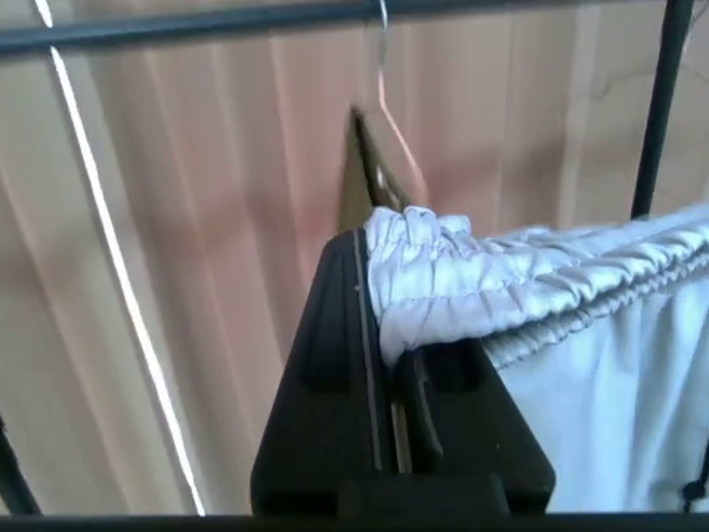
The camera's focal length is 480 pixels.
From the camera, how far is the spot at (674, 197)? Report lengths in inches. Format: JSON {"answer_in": 31.8}
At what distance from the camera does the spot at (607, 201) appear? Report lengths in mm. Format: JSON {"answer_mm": 762}
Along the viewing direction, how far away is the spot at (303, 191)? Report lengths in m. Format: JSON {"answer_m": 0.591}
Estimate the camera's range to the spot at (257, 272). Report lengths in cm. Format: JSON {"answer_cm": 61.9}
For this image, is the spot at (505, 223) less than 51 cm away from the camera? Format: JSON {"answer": false}
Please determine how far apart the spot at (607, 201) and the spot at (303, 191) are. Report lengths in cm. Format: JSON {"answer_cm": 49.5}
